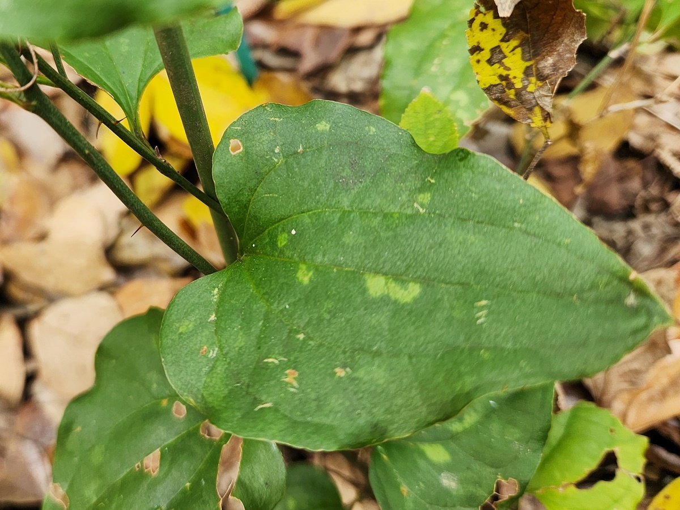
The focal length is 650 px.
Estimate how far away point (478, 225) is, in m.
0.111
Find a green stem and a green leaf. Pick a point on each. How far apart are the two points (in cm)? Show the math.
Green stem: at (193, 122), depth ≈ 12.1 cm
Green leaf: at (385, 284), depth ≈ 10.9 cm
Gap in the image plane ≈ 4.6 cm
Depth gap = 12.1 - 10.9 = 1.2 cm
Distance = √(gap in the image plane² + depth gap²) = √(4.6² + 1.2²) = 4.8 cm
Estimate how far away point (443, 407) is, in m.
0.108
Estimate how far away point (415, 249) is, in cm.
11.1
